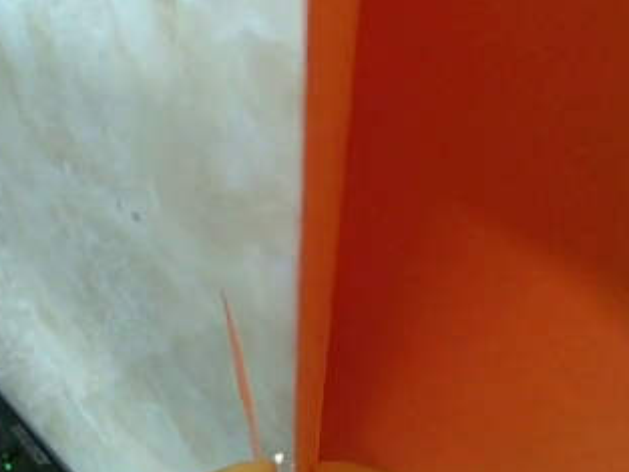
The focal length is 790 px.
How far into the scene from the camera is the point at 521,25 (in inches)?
4.02

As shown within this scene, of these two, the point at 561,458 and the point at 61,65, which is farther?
the point at 61,65

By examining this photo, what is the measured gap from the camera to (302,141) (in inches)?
6.03

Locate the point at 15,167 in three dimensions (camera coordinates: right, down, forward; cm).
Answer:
(-11.4, -2.6, 29.6)

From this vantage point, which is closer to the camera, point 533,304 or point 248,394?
point 533,304

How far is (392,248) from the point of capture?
12.9 centimetres

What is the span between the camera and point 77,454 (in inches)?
14.56

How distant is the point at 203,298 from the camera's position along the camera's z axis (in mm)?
209

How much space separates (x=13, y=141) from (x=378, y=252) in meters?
0.202

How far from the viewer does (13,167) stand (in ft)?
0.980

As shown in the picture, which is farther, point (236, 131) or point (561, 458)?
point (236, 131)

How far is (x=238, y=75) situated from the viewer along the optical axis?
16.2cm

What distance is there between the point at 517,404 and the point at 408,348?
20 mm

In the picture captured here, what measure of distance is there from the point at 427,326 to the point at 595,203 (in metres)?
0.037

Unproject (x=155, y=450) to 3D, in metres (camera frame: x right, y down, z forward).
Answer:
(-0.056, 0.075, 0.280)

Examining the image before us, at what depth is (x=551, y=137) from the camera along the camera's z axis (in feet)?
0.345

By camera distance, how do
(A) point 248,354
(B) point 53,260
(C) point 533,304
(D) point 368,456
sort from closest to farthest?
(C) point 533,304, (D) point 368,456, (A) point 248,354, (B) point 53,260

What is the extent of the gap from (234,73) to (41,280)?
191mm

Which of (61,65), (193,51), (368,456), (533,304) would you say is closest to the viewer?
(533,304)

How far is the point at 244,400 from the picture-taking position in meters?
0.212

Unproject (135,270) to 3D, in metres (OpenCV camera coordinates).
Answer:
(-0.054, 0.010, 0.239)

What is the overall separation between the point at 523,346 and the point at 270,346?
0.273 ft
